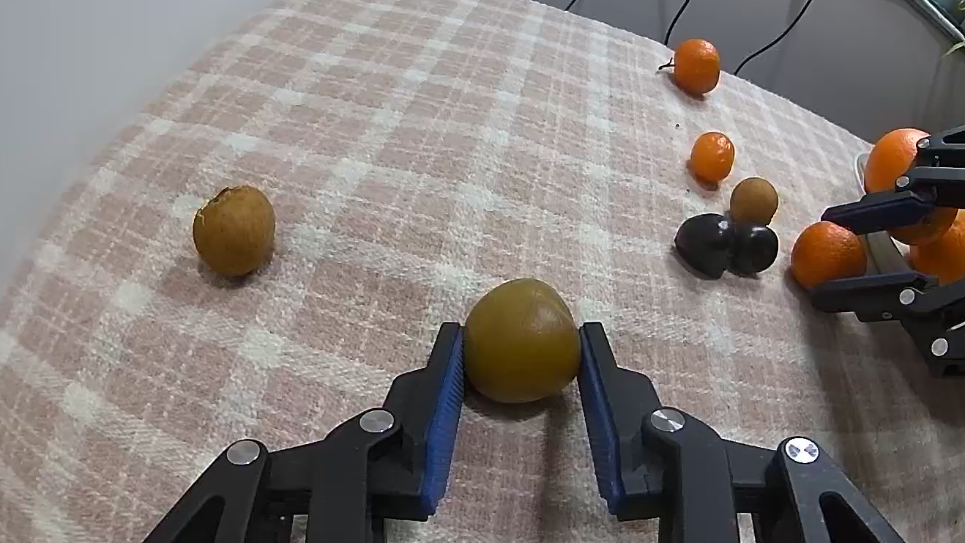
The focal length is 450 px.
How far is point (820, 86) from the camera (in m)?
0.514
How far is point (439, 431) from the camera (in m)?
0.080
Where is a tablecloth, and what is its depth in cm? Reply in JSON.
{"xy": [398, 113], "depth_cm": 19.1}
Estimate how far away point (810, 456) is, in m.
0.061
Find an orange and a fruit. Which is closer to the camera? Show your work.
Orange: at (826, 252), depth ≈ 16.5 cm
Fruit: at (520, 350), depth ≈ 10.4 cm
Depths: 10.4 < 16.5
Answer: fruit
